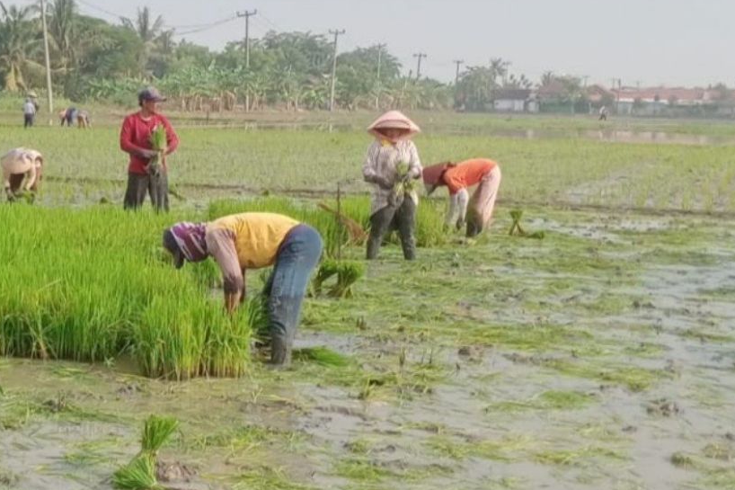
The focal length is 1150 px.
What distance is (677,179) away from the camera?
55.0ft

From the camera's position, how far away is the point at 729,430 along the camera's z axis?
428 cm

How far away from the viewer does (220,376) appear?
488 centimetres

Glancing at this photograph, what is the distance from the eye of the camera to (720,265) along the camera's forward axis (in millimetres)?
8568

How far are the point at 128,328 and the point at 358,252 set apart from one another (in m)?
3.78

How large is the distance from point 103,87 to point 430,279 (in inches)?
1517

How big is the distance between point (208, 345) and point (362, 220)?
14.5 feet

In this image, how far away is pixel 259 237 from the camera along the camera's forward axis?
5.03 m

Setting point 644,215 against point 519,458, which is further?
point 644,215

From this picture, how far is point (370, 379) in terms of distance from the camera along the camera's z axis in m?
4.79

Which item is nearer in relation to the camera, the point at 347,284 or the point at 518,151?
the point at 347,284

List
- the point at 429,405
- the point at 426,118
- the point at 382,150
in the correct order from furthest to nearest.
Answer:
the point at 426,118, the point at 382,150, the point at 429,405

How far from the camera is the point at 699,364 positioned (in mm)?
5305

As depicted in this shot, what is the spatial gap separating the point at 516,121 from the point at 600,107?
20233 mm

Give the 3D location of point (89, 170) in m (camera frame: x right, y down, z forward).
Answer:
(-3.78, -1.01, 15.75)

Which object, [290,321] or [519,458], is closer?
[519,458]

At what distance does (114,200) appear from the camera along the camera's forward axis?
12491mm

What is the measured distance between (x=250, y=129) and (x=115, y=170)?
1555 centimetres

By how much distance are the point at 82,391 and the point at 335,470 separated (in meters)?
1.39

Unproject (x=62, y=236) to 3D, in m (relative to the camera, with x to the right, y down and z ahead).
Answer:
(-1.95, -0.06, 7.42)

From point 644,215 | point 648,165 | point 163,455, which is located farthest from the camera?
point 648,165

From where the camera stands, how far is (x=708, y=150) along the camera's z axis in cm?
2531

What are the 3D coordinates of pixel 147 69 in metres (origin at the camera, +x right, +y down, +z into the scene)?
(-10.82, -8.63, 57.01)
